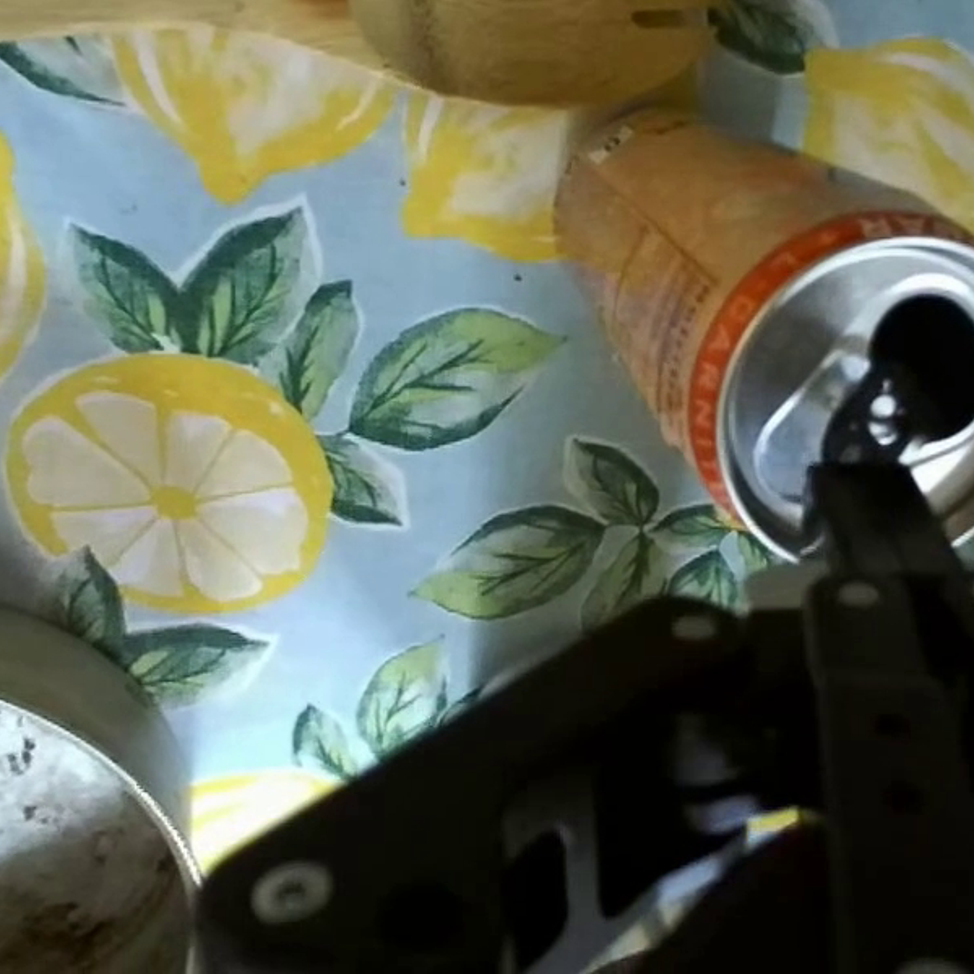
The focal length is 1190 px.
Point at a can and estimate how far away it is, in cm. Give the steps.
Pixel: (770, 273)
Opposite edges: (687, 455), (900, 192)
Apparent size = √((900 - 687)² + (455 - 192)²) = 338 px
Physical size ≈ 5.2 cm
Depth = focal length × physical size / apparent size = 1190 × 5.2 / 338 = 18.3 cm
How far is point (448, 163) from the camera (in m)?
0.299
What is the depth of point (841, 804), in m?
0.088
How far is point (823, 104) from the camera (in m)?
0.316
